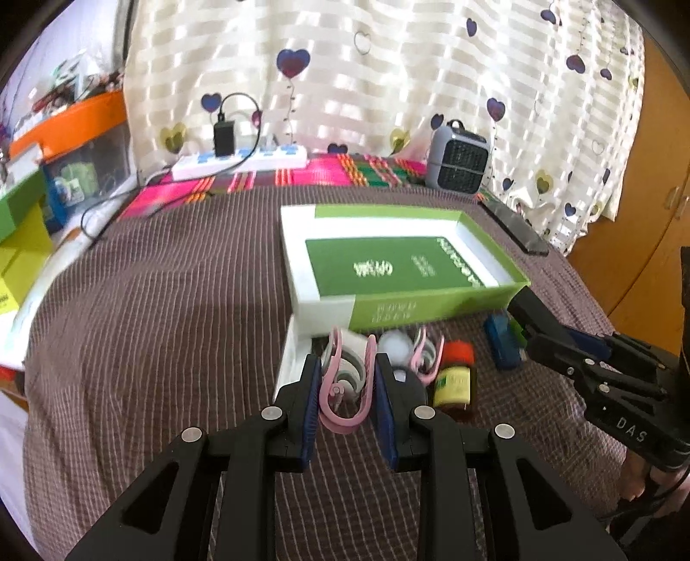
- Where along the depth axis is point column 204, row 234, counting from the camera in cm? Just the number.
= 27.3
- Is point column 195, row 321 nearer than 36 cm to the camera or not?
= Yes.
- Range to point column 287, row 170 in cm? Just the number.
= 43.0
- What's the range from the camera to point column 524, row 226 in cm? Just the number.
= 40.4
- Which is nearer to the camera, would you say: point column 502, row 141 or point column 359, row 452?
= point column 359, row 452
- Estimate the true distance between point column 204, row 234 and point column 287, row 170. Give it in cm. Just the number.
= 22.5
